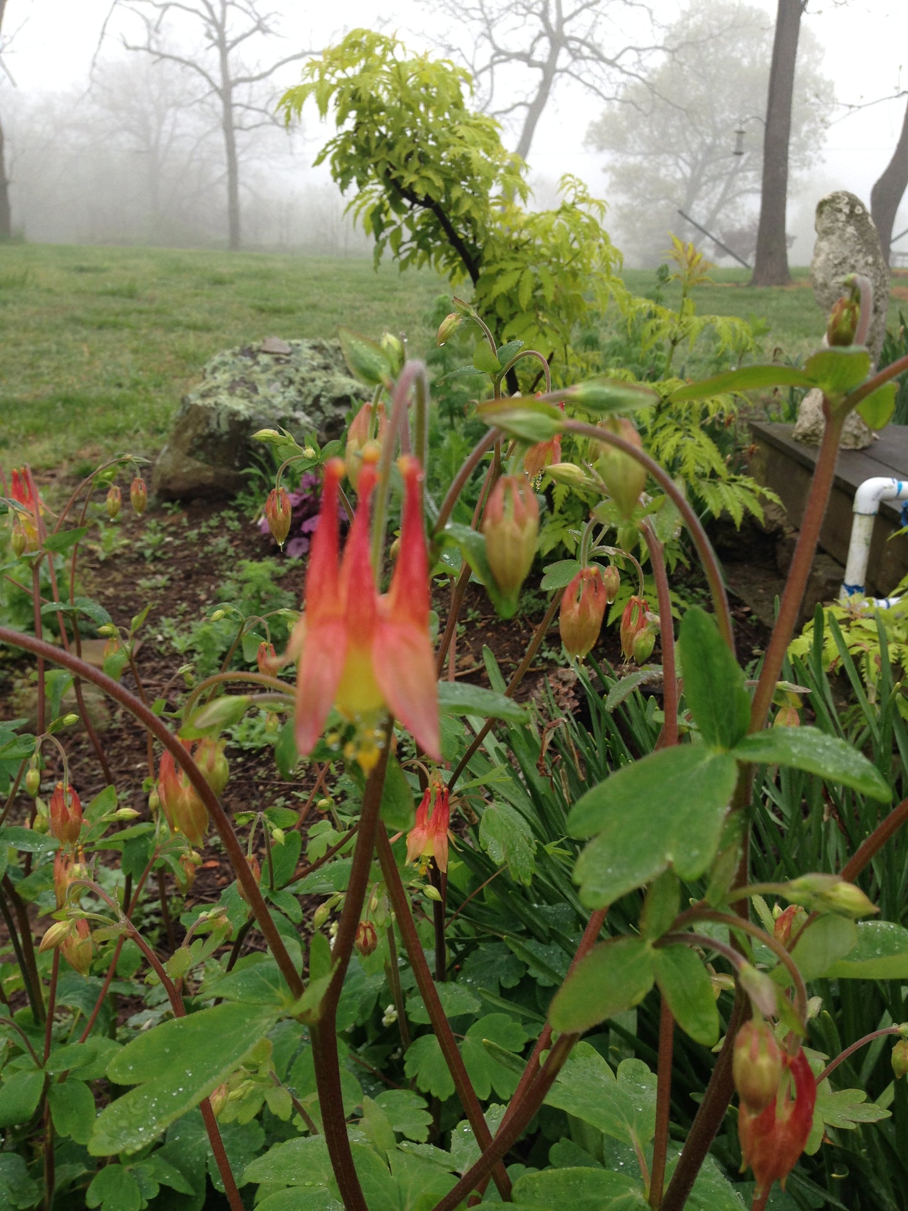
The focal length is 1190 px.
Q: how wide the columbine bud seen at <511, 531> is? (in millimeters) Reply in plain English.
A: The width across the columbine bud seen at <511, 531> works out to 8 mm.
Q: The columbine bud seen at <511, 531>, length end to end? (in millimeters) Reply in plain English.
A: Taking its longest dimension, the columbine bud seen at <511, 531> measures about 17 mm.
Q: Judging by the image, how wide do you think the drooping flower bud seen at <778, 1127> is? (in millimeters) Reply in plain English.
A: The breadth of the drooping flower bud seen at <778, 1127> is about 11 mm.
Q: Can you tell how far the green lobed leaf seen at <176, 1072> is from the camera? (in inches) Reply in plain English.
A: From the viewpoint of this photo, the green lobed leaf seen at <176, 1072> is 7.0 in away.
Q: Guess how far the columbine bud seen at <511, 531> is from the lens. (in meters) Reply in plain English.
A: The camera is separated from the columbine bud seen at <511, 531> by 0.162 m.
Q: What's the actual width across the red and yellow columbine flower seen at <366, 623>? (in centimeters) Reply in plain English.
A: To grasp the red and yellow columbine flower seen at <366, 623>, the gripper must open about 1.6 cm.
